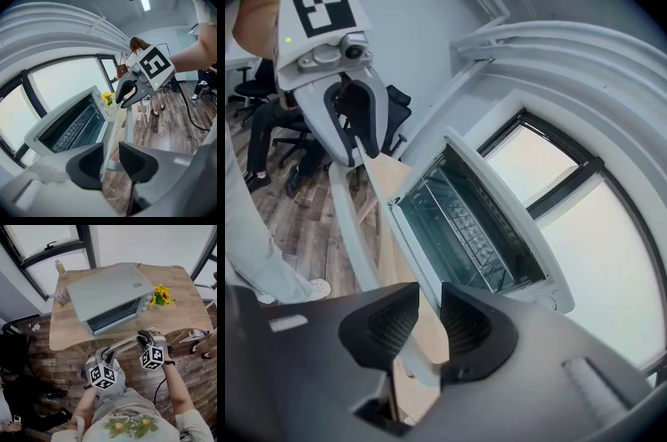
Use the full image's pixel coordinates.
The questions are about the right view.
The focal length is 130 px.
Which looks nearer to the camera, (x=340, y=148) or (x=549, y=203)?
(x=340, y=148)

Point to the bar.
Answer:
[348, 228]

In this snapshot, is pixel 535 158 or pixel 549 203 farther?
pixel 535 158

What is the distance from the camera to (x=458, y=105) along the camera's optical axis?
1.324m

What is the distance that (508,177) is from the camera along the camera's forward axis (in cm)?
118.5

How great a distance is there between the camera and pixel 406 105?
1227 mm

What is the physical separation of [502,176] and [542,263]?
1231 mm

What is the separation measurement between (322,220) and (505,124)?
76.67 inches

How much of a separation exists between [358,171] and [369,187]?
264 mm

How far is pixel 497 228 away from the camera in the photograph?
24.3cm

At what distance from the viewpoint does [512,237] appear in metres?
0.225

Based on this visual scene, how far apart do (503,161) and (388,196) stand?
1268 millimetres

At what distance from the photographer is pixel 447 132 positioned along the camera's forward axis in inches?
9.21

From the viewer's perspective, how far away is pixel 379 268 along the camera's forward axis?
24.4cm

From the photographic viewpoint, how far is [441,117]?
1.462m

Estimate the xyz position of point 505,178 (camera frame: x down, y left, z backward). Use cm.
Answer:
(-41.6, -58.7, -120.9)

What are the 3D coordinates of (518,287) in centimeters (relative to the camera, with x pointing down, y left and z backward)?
(12.2, -13.9, -21.7)

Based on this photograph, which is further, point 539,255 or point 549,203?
point 549,203
